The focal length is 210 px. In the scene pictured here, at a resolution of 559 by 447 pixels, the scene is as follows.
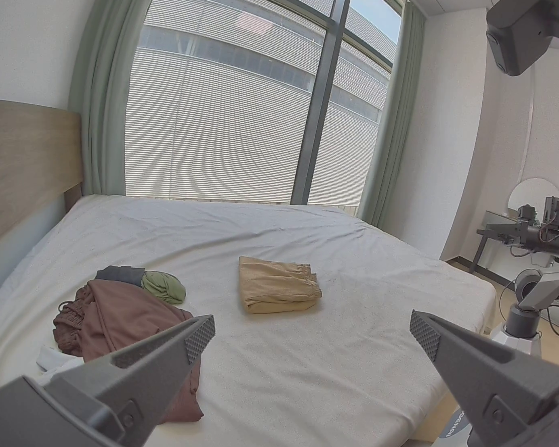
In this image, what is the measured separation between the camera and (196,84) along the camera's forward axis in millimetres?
1206

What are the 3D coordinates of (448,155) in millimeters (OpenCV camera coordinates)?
(1631, -655, 1572)

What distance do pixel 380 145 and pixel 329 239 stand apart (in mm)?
1331

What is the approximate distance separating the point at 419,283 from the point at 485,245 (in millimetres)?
2055

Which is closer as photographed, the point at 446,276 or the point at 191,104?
the point at 446,276

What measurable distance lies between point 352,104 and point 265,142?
3.067ft

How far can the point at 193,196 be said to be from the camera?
1.483m

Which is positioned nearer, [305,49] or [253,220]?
[253,220]

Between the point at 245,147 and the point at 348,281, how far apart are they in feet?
4.050

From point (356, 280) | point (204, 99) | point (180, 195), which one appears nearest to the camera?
point (356, 280)

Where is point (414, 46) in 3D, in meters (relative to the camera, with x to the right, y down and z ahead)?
(1.441, -1.985, 1.548)

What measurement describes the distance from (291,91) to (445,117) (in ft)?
5.160

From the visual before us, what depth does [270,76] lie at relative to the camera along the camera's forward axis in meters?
1.392

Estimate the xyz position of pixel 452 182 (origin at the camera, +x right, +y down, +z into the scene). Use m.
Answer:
(1.644, -0.380, 1.572)

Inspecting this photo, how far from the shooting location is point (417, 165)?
1853 mm

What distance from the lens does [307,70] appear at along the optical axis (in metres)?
1.492

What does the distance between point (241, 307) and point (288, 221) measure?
2.597 feet

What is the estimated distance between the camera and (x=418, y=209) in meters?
1.872

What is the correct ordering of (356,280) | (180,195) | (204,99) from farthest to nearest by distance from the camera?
(180,195), (204,99), (356,280)

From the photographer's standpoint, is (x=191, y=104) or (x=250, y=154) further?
(x=250, y=154)

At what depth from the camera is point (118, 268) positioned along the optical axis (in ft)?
1.631

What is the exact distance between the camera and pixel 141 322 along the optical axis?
0.369 m

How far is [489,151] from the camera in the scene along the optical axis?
155.4 cm
